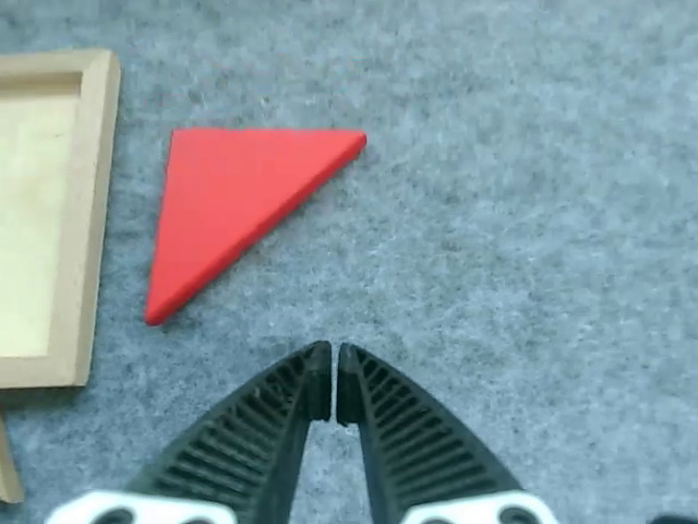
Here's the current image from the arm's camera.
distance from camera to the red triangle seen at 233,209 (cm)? 16.6
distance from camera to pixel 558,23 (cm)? 19.0
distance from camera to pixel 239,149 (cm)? 17.1
